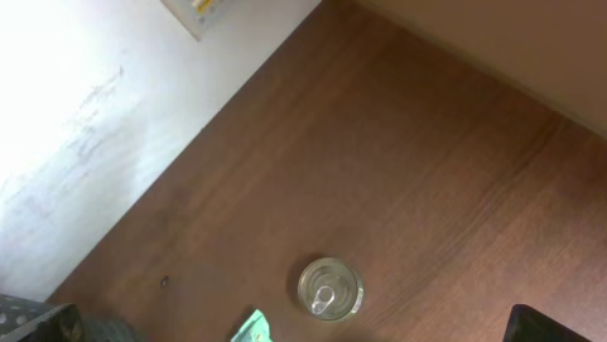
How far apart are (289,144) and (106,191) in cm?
28.9

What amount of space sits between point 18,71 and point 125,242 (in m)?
0.310

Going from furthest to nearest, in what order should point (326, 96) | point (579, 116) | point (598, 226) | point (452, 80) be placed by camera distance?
point (326, 96)
point (452, 80)
point (579, 116)
point (598, 226)

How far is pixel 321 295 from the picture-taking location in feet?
1.620

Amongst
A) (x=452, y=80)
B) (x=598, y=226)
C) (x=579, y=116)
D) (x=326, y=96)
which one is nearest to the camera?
(x=598, y=226)

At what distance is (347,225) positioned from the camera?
21.48 inches

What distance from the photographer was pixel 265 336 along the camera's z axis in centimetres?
51.4

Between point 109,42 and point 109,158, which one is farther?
point 109,158

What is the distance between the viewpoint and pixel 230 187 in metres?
0.624

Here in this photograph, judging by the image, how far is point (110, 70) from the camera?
0.508 m

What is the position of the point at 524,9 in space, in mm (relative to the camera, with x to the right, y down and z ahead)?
(228, -167, 424)

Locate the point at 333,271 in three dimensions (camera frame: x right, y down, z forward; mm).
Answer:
(37, 123, 498)

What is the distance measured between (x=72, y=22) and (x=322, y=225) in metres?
0.383

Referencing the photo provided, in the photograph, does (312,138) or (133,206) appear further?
(133,206)

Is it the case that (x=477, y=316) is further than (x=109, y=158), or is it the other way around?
(x=109, y=158)

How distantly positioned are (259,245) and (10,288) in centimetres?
38.8

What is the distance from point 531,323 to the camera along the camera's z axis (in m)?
0.084

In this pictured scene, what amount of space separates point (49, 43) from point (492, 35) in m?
0.509

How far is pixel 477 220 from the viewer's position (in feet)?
1.628

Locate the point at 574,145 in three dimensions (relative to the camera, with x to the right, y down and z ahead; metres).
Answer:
(0.324, -0.030, 0.490)

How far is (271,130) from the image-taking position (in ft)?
2.086

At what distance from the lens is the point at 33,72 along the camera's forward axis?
448 millimetres

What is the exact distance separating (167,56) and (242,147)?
0.174 metres
